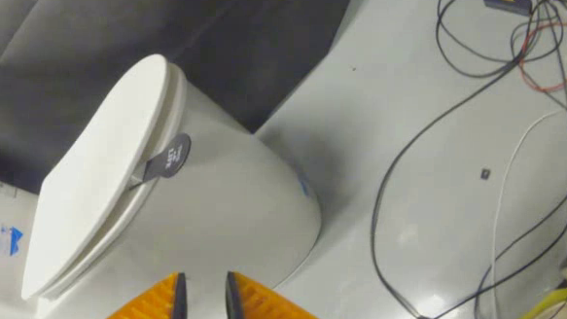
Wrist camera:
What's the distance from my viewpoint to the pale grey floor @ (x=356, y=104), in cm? 54.2
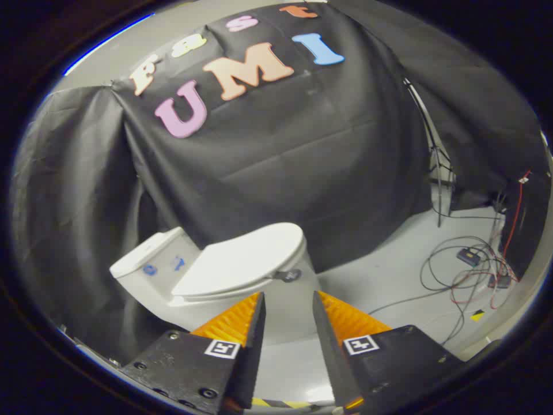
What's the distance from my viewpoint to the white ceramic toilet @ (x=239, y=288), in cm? 28.5
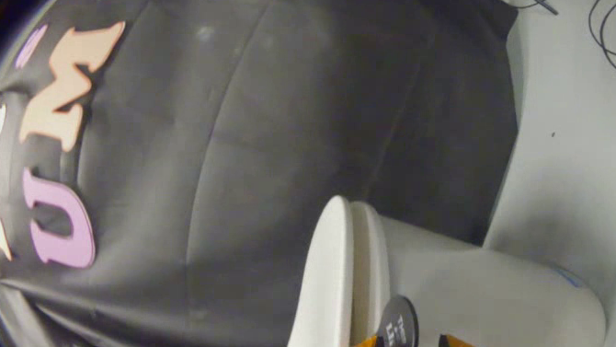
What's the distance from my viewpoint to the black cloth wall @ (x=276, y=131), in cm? 51.2
